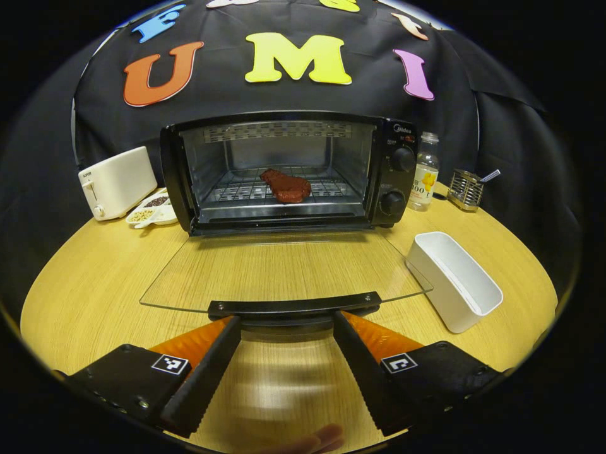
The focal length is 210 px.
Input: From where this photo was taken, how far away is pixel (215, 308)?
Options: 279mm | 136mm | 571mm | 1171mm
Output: 136mm
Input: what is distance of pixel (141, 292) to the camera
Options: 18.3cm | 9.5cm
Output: 18.3cm
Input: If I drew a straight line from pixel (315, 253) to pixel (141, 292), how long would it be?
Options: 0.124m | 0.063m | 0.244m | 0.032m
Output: 0.244m
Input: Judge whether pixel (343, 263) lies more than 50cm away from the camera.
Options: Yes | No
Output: No
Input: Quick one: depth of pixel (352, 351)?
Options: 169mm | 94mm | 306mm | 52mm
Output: 94mm
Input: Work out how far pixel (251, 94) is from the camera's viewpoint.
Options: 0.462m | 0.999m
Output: 0.462m
